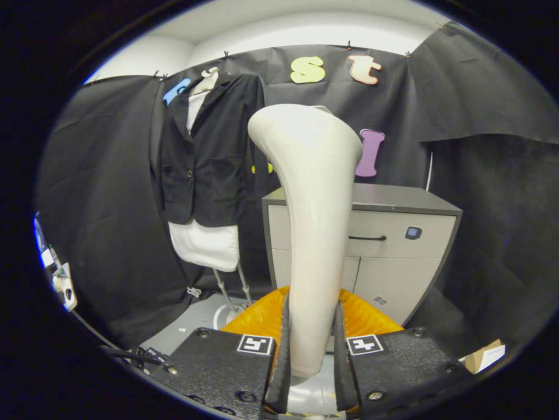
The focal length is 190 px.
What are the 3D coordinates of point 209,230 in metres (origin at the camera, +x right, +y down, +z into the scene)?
(-0.248, 0.078, 0.621)

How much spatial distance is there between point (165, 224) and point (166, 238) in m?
0.122

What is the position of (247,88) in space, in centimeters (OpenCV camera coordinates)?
(-13.8, -47.2, 50.8)

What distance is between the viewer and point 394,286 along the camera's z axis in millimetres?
465

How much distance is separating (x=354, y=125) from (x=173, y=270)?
5.789 feet

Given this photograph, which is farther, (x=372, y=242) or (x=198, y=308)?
(x=198, y=308)

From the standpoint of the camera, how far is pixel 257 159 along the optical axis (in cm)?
58.5

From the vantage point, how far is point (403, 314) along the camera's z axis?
19.31 inches

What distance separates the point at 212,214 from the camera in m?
0.595

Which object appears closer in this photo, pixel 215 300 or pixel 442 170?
pixel 442 170

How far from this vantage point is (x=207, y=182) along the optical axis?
1.892 feet

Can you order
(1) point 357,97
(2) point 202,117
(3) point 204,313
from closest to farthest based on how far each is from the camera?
(2) point 202,117 → (1) point 357,97 → (3) point 204,313

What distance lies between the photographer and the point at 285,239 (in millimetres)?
522

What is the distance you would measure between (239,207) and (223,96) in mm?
451

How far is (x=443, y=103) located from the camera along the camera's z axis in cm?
40.5

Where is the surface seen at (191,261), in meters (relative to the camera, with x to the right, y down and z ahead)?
(-0.377, 0.238, 0.696)

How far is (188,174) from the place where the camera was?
0.589 m

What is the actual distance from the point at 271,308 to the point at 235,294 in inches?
55.14

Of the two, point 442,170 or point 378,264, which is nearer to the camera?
point 378,264

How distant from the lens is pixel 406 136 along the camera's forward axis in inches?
29.49

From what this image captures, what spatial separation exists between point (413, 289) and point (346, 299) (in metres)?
0.566

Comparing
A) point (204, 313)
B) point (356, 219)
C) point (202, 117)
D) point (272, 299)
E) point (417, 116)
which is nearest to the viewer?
point (272, 299)

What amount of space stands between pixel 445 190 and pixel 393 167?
0.344 metres
